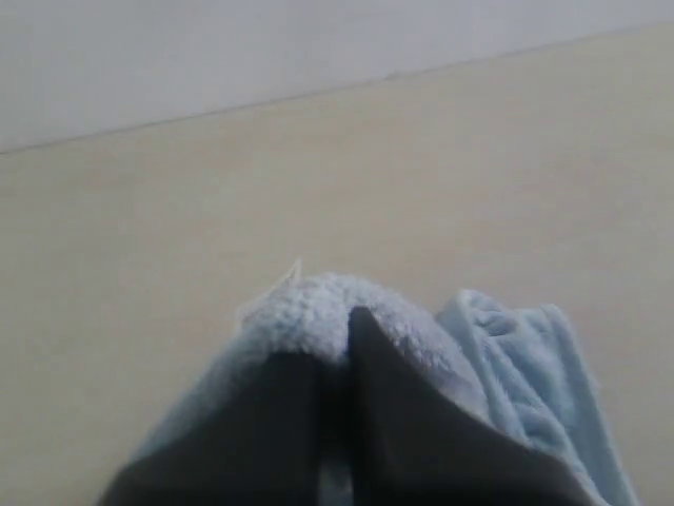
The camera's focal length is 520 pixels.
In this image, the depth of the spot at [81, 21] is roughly 0.55 metres.
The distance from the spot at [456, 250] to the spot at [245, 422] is 0.51 metres.
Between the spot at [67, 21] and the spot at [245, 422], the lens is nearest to the spot at [245, 422].
